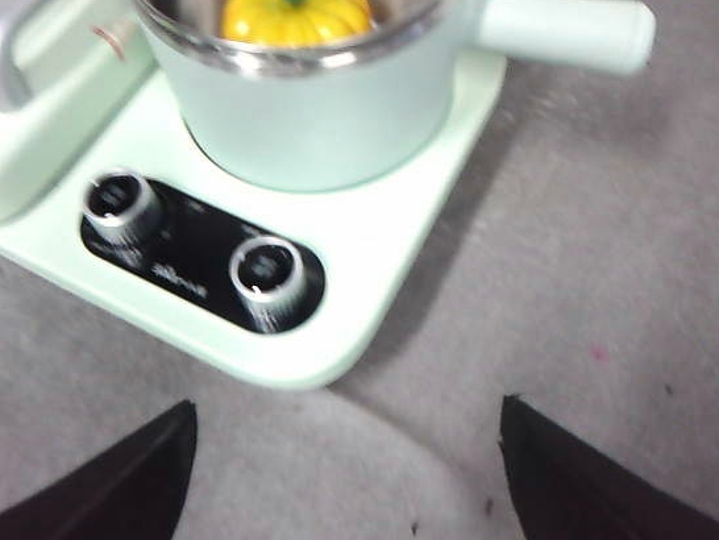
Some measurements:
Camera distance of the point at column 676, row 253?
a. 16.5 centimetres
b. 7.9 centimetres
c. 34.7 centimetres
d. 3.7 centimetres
c

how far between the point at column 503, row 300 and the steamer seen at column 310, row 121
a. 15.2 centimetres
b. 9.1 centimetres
a

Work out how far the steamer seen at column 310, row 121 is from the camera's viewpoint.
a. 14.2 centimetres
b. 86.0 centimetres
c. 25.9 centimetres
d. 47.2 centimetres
c

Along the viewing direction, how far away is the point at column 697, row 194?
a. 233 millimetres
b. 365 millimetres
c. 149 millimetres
b

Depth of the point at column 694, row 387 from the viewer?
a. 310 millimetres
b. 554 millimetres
a

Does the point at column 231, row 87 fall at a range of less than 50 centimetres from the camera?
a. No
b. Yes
b

